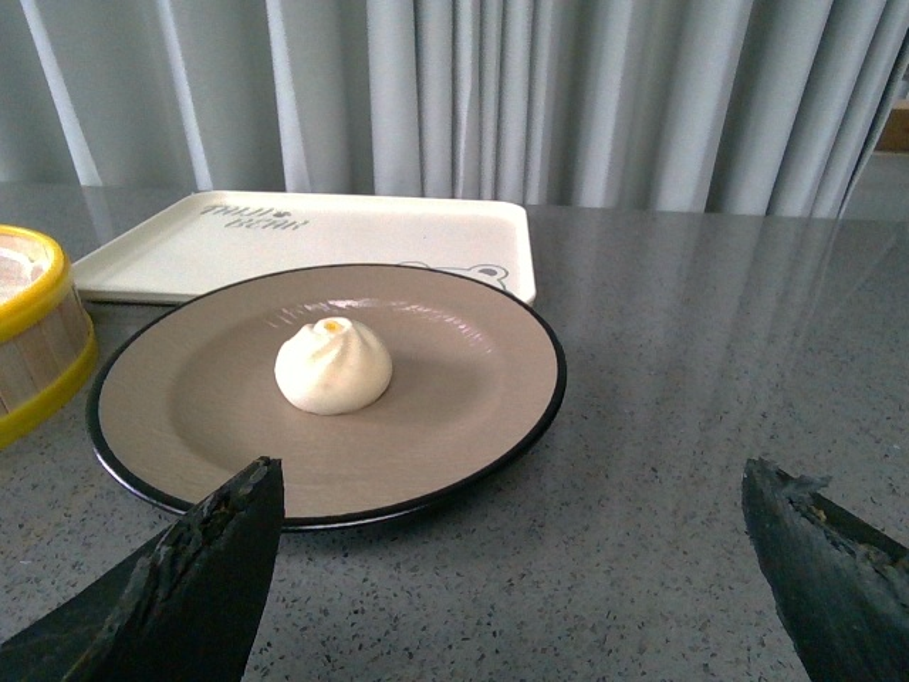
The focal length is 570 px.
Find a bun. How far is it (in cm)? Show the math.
Position in the image: (333, 365)
Opposite edges: (279, 386), (386, 347)
Apparent span = sqrt((386 - 279)^2 + (386 - 347)^2) = 114 px
Physical span ≈ 5.6 cm
Distance from the camera = focal length * physical span / apparent span = 570 * 5.6 / 114 = 28.0 cm
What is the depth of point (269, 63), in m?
0.64
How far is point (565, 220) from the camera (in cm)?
64.0
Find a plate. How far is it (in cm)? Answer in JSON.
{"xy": [467, 384], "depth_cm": 30.0}
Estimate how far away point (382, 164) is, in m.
0.69
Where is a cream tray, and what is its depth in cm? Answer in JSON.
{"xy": [354, 235], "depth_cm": 58.4}
